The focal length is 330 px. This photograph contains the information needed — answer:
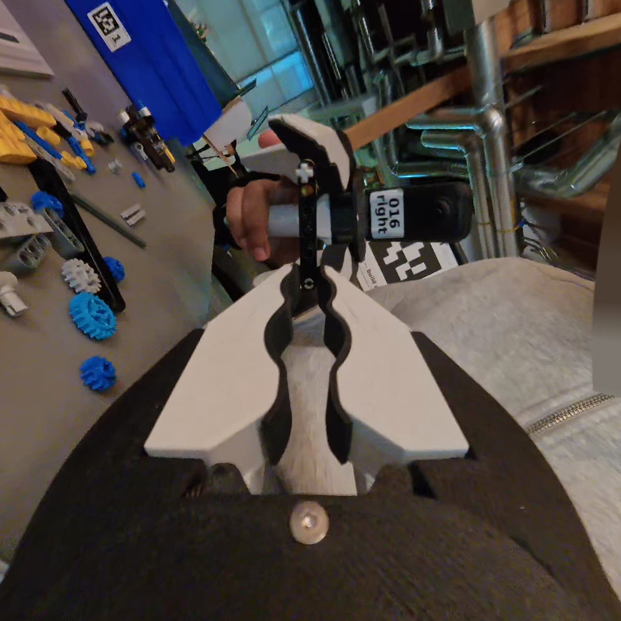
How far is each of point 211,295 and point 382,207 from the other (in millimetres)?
216

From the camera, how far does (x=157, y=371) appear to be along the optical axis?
8.2 cm

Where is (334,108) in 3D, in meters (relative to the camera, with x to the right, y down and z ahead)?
(0.363, -3.016, 4.759)

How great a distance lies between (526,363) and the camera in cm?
24.4

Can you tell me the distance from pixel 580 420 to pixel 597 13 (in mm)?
3453

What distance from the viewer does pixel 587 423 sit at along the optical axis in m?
0.208

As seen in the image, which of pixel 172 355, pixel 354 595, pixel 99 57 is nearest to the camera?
pixel 354 595

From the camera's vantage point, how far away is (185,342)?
91 millimetres

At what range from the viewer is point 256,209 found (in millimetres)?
244

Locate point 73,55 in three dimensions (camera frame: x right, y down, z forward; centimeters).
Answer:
(-22.7, -24.5, 30.8)

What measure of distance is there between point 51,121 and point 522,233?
3.564 metres

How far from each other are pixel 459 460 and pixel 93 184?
256mm

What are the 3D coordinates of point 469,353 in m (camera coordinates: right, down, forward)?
(0.126, 0.033, 0.263)

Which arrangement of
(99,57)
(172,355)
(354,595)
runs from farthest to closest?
1. (99,57)
2. (172,355)
3. (354,595)

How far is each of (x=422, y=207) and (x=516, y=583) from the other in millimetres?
247

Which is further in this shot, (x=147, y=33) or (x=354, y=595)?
(x=147, y=33)

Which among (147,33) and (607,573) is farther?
(147,33)

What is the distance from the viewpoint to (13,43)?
0.201 meters

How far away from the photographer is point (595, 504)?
182 millimetres

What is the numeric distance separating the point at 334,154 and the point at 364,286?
72.2cm

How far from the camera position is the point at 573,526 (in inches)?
2.15

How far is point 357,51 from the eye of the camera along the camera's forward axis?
4.486 metres
